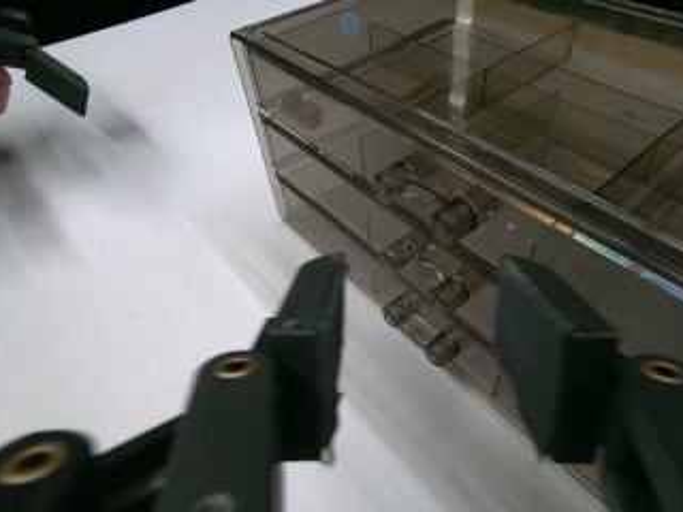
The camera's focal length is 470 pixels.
front-most of the surface at (137, 112), the surface at (374, 376)	the surface at (374, 376)
front-most of the surface at (37, 205), the surface at (353, 331)	the surface at (353, 331)
camera depth of the surface at (276, 65)	7.0 in
camera-to-surface at (304, 86) distance	6.8 in
the surface at (462, 342) camera distance	6.8 in
